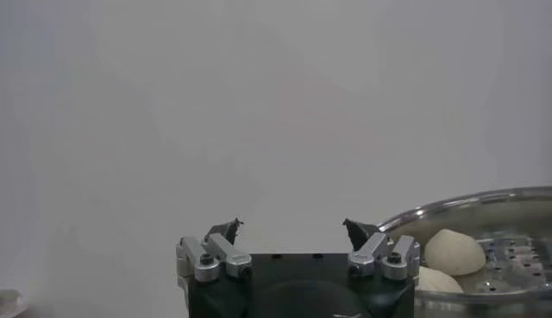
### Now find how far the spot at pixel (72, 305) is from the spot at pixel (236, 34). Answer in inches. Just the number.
26.2

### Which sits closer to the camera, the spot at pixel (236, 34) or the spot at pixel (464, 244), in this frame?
spot at pixel (464, 244)

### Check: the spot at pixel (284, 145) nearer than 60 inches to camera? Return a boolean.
True

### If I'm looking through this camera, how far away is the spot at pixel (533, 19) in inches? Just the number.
26.7

